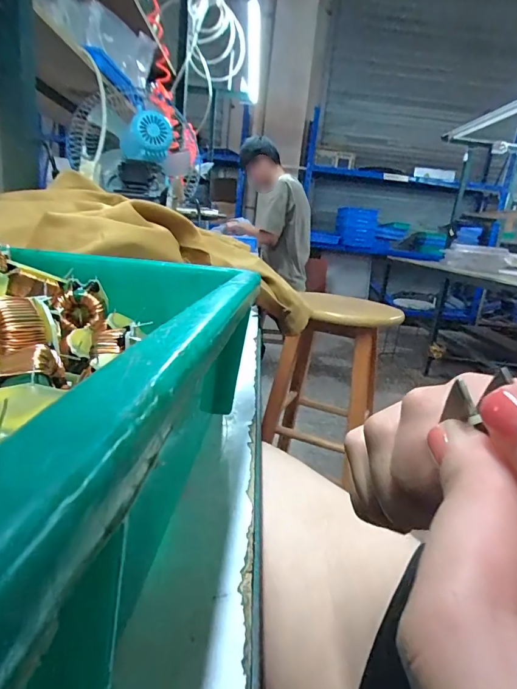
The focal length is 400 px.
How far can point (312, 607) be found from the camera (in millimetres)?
250

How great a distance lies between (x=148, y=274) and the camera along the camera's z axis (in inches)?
9.73

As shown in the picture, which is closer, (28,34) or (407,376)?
(28,34)

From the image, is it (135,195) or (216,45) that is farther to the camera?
(216,45)

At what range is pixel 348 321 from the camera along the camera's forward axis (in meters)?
0.823

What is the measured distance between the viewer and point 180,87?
188.2cm

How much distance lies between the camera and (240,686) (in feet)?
0.311

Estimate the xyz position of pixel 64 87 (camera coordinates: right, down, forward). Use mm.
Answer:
(-506, -671, 1055)

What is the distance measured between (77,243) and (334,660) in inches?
15.46

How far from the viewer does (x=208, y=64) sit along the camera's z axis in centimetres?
219.1

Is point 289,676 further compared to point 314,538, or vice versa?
point 314,538

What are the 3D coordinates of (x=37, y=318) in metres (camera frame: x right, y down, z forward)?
(-0.083, -0.010, 0.151)

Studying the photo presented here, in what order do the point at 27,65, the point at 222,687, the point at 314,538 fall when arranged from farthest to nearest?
the point at 27,65, the point at 314,538, the point at 222,687

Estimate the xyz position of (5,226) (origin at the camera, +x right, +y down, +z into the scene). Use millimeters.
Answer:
(-294, -137, 470)

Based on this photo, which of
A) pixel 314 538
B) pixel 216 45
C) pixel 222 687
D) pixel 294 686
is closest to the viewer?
pixel 222 687

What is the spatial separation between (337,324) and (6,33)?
0.804 m

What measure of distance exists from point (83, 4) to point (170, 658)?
1.335 metres

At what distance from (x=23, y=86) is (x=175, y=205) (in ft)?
1.859

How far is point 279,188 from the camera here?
2285mm

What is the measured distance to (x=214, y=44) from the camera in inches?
83.53

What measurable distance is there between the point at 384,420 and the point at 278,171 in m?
2.476

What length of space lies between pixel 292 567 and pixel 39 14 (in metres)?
0.923

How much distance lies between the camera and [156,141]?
0.935m
